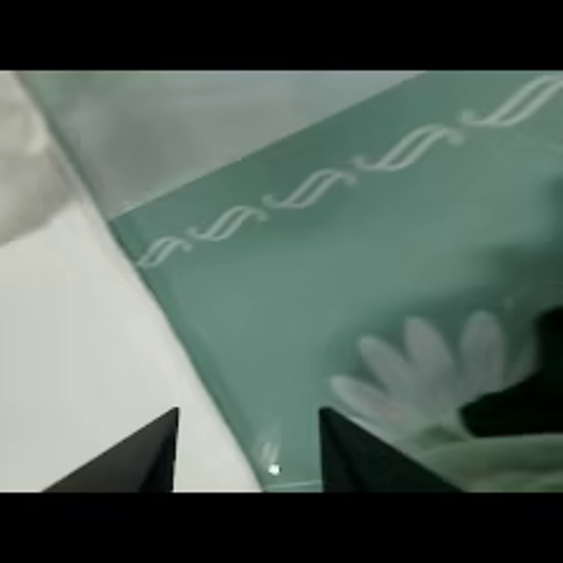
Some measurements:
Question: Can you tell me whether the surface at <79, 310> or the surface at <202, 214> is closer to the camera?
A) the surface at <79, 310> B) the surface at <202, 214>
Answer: B)

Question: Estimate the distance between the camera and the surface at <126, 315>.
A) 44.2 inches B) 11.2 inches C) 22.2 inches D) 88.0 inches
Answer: B)

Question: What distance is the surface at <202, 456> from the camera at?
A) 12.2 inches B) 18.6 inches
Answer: A)

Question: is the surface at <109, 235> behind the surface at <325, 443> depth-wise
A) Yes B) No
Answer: A)

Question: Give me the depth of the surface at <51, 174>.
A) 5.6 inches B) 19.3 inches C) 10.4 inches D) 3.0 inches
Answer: C)

